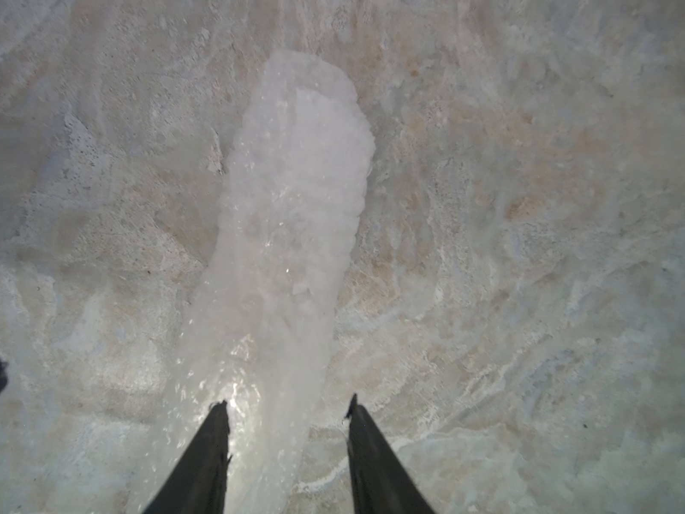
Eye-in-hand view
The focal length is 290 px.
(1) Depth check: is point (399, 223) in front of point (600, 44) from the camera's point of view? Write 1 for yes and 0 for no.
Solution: 1
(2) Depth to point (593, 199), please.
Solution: 26.4 cm
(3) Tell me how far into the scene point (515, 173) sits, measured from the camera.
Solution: 23.9 cm
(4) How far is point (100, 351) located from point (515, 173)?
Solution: 31.0 cm
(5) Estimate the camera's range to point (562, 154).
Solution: 25.1 cm
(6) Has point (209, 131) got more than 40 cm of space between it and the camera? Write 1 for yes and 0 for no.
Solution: 0
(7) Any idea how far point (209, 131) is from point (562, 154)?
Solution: 26.4 cm
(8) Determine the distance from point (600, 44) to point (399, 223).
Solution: 21.0 cm
